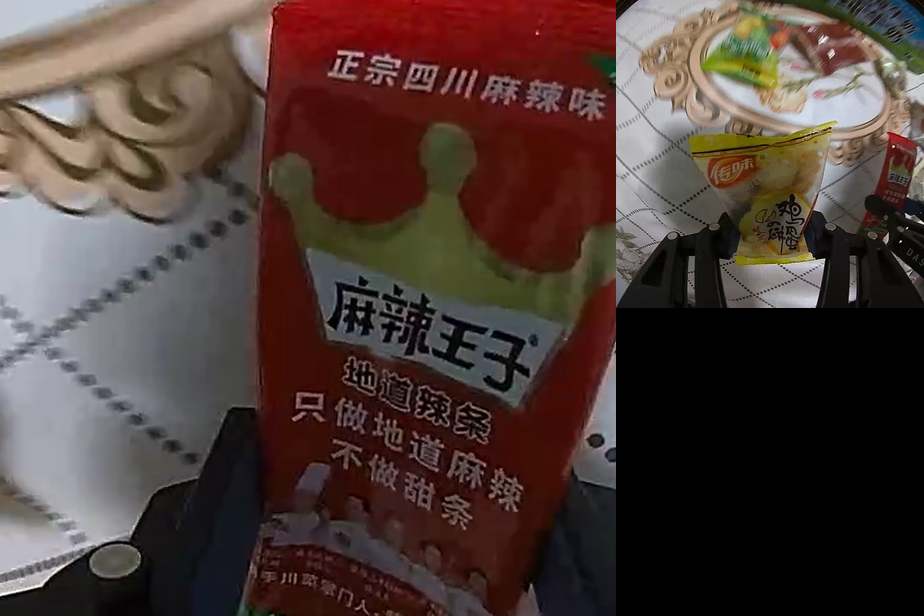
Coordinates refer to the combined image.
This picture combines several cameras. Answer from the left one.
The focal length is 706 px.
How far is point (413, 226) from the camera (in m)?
0.080
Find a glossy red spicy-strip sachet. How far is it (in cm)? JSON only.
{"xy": [447, 316], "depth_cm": 8.1}
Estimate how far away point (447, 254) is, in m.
0.079
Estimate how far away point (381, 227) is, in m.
0.081
